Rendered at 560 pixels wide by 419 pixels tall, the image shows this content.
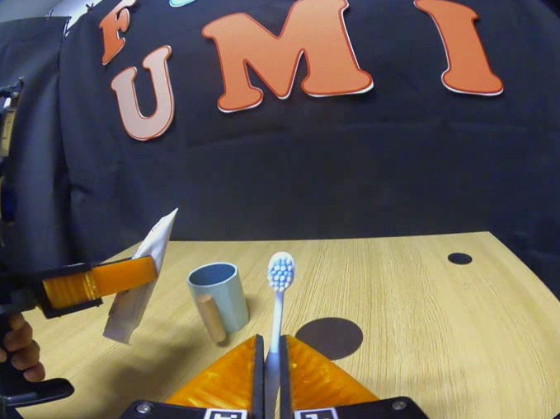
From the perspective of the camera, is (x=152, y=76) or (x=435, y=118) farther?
(x=152, y=76)

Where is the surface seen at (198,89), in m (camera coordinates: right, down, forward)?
(-0.206, -0.358, 0.594)

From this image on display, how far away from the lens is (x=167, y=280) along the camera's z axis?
0.510 metres

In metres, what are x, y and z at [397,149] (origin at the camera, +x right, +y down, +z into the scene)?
(0.250, -0.148, 0.510)

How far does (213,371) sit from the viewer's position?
9.5 cm

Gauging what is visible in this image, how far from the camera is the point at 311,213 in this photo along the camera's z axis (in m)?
0.629

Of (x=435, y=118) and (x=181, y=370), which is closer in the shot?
(x=181, y=370)

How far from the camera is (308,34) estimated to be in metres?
0.460

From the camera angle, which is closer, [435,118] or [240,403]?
[240,403]

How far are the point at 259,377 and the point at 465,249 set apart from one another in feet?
1.752

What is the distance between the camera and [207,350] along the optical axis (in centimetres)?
29.2

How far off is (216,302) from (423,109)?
1.828 feet

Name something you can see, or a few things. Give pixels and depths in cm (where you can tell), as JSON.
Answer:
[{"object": "counter", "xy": [438, 318], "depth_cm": 28.3}, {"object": "toothbrush", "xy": [279, 291]}, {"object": "dark round coaster", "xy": [332, 335], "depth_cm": 29.9}, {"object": "cup", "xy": [218, 296], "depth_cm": 31.6}]

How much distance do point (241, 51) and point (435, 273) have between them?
26.68 inches

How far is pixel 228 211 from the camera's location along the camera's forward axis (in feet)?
2.293

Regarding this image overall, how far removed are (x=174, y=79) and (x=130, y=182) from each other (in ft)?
1.350

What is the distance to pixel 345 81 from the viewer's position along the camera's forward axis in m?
0.486

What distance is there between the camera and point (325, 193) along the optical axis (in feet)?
1.969
